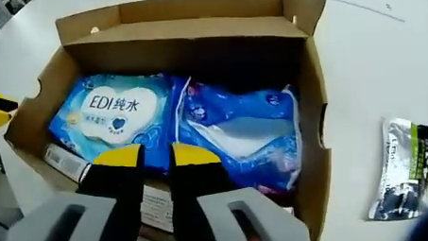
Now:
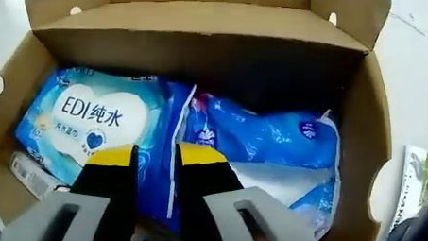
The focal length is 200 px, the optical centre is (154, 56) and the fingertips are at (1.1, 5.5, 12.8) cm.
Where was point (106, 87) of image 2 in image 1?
[124, 85]
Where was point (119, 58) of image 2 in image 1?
[133, 63]
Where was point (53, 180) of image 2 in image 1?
[83, 161]
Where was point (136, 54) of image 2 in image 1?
[145, 59]
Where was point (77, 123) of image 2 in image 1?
[103, 113]
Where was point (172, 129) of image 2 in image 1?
[174, 108]
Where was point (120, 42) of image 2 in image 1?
[133, 51]
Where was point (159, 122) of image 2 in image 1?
[165, 105]
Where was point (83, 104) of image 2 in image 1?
[107, 99]
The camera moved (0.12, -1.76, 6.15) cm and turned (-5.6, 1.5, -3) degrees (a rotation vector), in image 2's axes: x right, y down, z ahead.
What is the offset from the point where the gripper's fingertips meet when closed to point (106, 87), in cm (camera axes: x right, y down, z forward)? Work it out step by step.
Match in image 1: (124, 85)
Lens distortion: small
Corrected for the turn = (124, 85) rotated by (5.6, -1.5, 3) degrees = (118, 64)
Parallax in y = 64 - 87 = -23 px
Pixels from centre = 64 - 56 = 8 px
Depth = (focal length * move down - pixels from centre * move ahead) / parallax = (200 * (-1.76) - 8 * 6.15) / (-23) = (-352 - 49.2) / (-23) = -401.2 / (-23) = 17.4 cm
Right of the camera: about -4.4 cm
Down from the camera: about 2.7 cm
From the fingertips = (right, down, depth) - fingertips = (-4.4, 2.7, 17.4) - (1.1, 5.5, 12.8) = (-5.5, -2.8, 4.6) cm
If I closed now, would that point be between the fingertips? no
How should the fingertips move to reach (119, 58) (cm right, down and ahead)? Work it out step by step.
Match in image 1: (133, 63)
Lens distortion: small
Corrected for the turn = (133, 63) rotated by (5.6, -1.5, 3) degrees = (128, 42)
Parallax in y = 42 - 58 = -16 px
Pixels from centre = 42 - 56 = -14 px
Depth = (focal length * move down - pixels from centre * move ahead) / parallax = (200 * (-1.76) - (-14) * 6.15) / (-16) = (-352 - (-86.1)) / (-16) = -265.9 / (-16) = 16.6 cm
Right of the camera = (x - centre x) * depth / focal length = (119 - 154) * 16.6 / 200 = -2.9 cm
Down from the camera = (y - centre y) * depth / focal length = (58 - 56) * 16.6 / 200 = 0.2 cm
From the fingertips = (right, down, depth) - fingertips = (-2.9, 0.2, 16.6) - (1.1, 5.5, 12.8) = (-4.0, -5.3, 3.8) cm
If I closed now, would that point be between the fingertips? no
